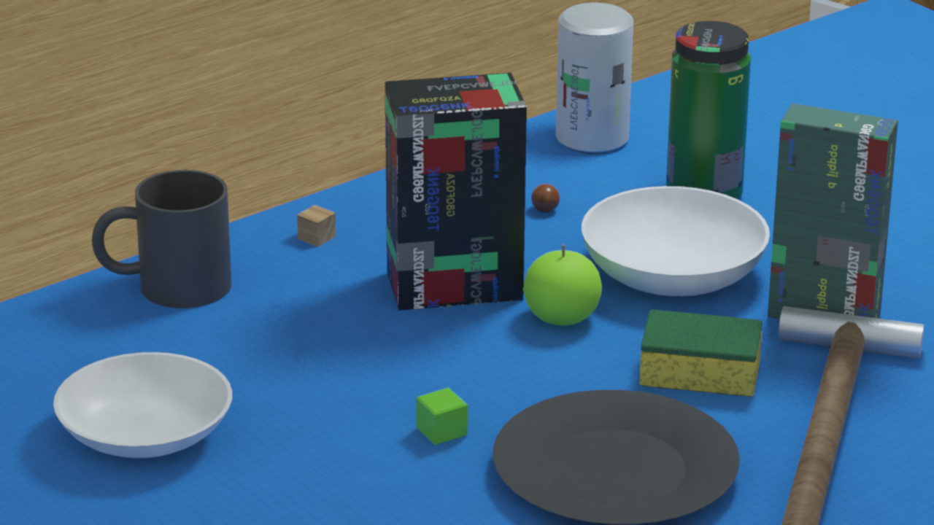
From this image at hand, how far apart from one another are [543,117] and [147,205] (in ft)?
1.578

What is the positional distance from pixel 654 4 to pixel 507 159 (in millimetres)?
2191

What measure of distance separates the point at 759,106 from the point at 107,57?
1.784 metres

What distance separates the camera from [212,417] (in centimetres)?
200.2

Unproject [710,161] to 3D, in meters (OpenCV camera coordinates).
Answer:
(0.207, -0.086, 2.294)

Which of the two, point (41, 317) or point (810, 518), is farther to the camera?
point (41, 317)

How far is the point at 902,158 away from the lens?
7.910 ft

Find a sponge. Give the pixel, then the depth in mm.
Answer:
[700,353], 2043 mm

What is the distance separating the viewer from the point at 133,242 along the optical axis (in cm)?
357.1

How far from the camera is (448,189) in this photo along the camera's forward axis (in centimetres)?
212.2

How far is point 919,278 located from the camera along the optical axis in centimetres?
221.9

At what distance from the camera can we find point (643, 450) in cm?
198.1

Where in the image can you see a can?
[594, 77]

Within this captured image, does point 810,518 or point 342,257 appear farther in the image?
point 342,257

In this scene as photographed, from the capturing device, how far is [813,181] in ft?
6.862

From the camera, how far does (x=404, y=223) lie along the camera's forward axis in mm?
2130

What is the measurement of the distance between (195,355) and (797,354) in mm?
470

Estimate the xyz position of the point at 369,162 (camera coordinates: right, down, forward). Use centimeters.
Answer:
(-13.6, -13.9, 377.8)

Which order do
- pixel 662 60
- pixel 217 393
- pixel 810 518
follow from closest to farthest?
pixel 810 518
pixel 217 393
pixel 662 60
